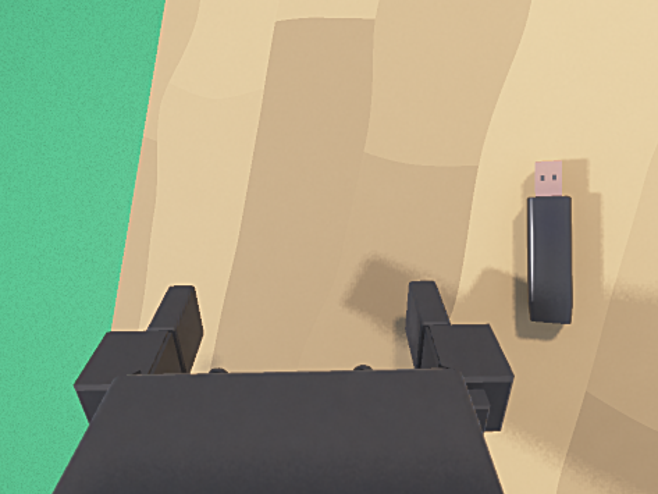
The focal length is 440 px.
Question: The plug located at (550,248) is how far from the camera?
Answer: ~143 mm.

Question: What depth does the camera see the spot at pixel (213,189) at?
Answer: ~218 mm.

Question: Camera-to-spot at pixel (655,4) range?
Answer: ~137 mm.

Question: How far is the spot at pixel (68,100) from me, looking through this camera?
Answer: ~1649 mm.

